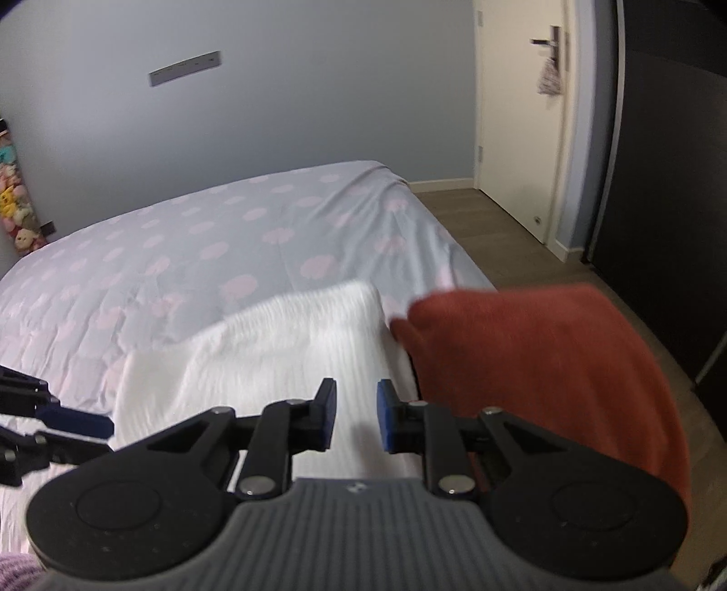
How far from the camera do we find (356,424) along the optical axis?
16.8 centimetres

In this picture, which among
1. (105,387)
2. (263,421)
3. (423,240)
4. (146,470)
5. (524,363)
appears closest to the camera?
(146,470)

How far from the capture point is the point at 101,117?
4.372 ft

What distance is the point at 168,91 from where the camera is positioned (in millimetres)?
1361

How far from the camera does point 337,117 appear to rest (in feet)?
5.322

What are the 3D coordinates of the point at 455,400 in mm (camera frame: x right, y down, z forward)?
(69, 68, 229)

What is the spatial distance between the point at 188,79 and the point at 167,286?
1456 mm

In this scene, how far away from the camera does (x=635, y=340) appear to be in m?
0.239

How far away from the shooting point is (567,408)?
0.664 feet

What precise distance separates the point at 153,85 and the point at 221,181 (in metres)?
0.731

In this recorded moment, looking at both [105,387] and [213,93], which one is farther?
[213,93]

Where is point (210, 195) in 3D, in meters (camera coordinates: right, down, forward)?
(-0.512, -0.374, 1.053)

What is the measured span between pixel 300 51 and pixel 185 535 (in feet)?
6.230

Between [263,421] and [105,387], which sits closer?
[263,421]

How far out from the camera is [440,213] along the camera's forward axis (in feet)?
5.771

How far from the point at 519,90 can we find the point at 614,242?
2.722 ft

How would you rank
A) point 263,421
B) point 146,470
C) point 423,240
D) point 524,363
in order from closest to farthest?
point 146,470 → point 263,421 → point 524,363 → point 423,240

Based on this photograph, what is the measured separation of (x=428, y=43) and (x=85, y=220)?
7.772 feet

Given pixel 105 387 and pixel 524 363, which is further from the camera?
pixel 105 387

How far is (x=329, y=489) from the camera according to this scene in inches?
2.12

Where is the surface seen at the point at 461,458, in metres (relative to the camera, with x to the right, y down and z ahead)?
(0.022, 0.033, 0.065)

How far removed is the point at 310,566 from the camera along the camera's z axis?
0.038m

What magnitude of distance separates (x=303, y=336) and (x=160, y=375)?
13.7cm
